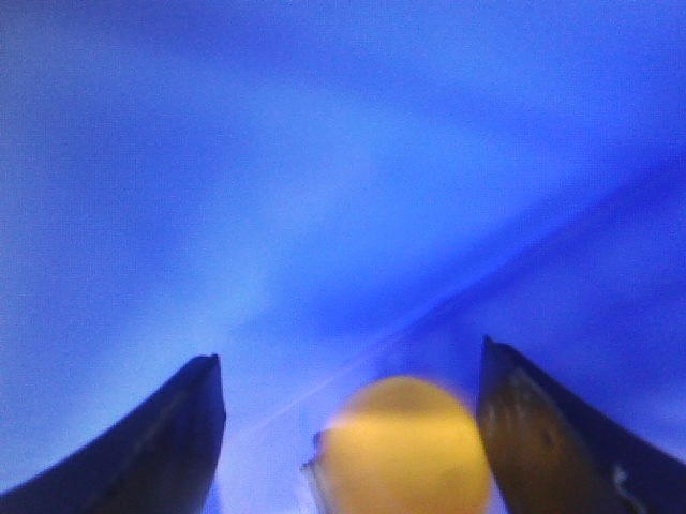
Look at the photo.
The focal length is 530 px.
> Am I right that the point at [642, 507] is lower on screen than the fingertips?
Yes.
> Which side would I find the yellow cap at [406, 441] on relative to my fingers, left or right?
Right.
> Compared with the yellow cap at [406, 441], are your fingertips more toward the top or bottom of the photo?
Top.
